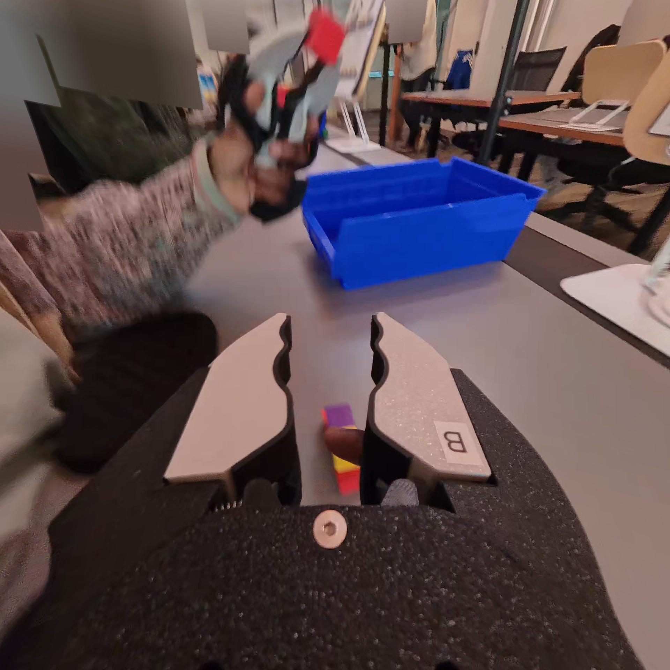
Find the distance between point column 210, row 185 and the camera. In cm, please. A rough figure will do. Approximately 28 centimetres
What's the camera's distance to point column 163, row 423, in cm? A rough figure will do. Approximately 7 centimetres
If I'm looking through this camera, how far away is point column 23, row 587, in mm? Approximately 178 millimetres
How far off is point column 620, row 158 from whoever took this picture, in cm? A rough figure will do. Approximately 127 centimetres
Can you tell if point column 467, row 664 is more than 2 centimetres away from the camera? Yep
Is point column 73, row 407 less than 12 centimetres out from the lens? Nope
